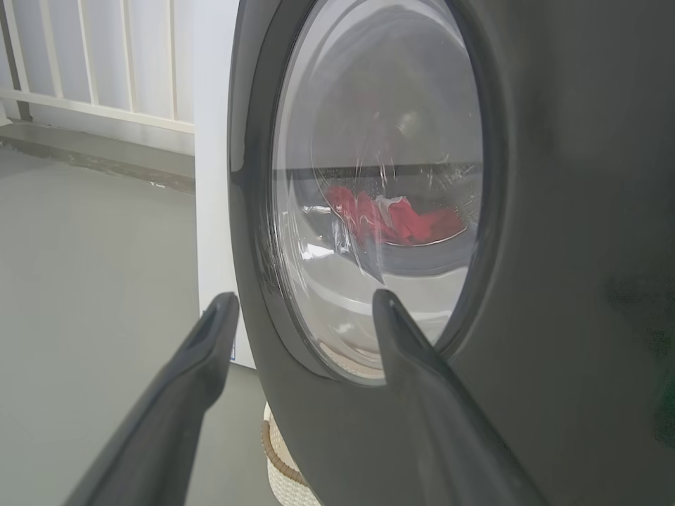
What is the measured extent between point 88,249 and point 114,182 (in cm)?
44.9

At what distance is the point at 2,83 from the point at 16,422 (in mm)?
1343

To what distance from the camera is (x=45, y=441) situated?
0.480 m

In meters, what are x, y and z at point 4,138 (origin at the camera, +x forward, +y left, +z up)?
(1.203, 1.289, 0.450)

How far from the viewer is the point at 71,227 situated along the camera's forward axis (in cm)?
98.9

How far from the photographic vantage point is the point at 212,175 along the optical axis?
46.2 cm

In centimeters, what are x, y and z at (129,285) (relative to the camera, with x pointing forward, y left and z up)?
(83.2, 53.5, -8.5)

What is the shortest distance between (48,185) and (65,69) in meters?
0.418

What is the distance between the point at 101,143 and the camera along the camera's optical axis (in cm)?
126.9

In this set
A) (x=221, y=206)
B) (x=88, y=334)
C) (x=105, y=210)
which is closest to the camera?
(x=221, y=206)

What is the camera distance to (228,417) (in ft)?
1.969

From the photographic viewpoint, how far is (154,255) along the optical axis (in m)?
0.956

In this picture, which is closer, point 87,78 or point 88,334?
point 88,334

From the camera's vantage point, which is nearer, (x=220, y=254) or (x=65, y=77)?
(x=220, y=254)

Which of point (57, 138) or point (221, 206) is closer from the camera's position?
point (221, 206)

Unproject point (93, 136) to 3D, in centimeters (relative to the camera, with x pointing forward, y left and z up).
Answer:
(129.9, 97.3, 46.8)

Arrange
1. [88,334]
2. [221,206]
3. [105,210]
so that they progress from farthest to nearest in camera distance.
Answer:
[105,210] → [88,334] → [221,206]

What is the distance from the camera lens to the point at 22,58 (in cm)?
111.9

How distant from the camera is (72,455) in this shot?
1.558 feet

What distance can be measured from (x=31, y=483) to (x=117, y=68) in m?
1.245

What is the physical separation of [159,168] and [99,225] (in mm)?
305

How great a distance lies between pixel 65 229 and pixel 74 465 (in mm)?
785

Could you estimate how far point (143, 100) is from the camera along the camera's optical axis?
3.892ft
